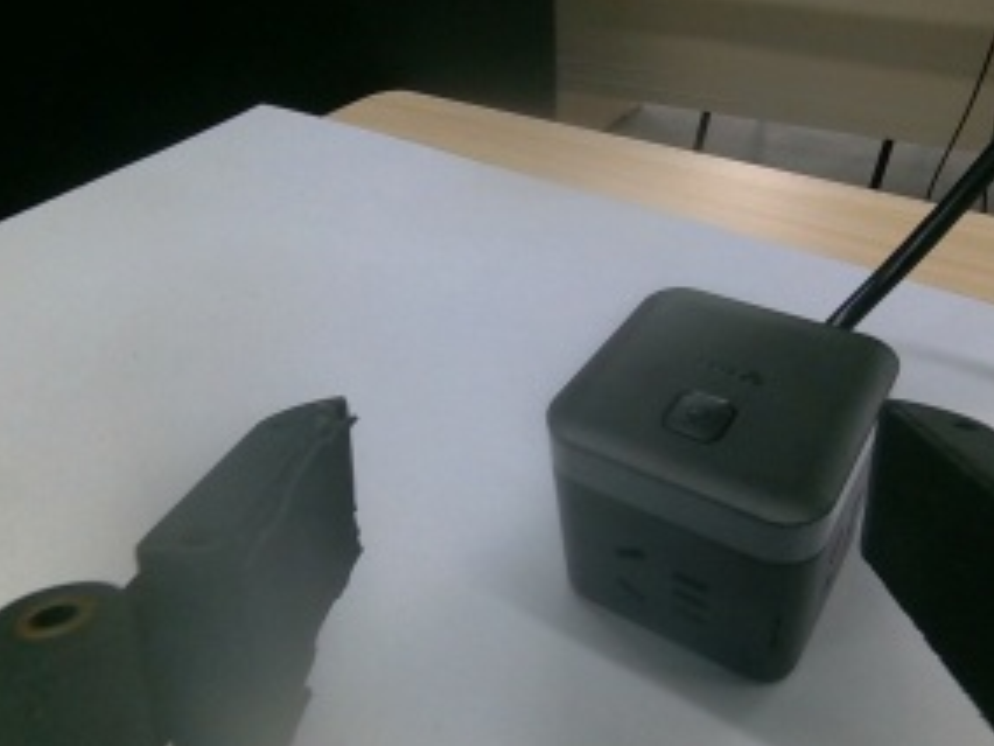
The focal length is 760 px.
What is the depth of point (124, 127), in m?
0.708
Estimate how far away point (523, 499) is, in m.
0.215
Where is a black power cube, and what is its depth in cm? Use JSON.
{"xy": [719, 467], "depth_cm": 14.0}
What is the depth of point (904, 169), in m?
1.424
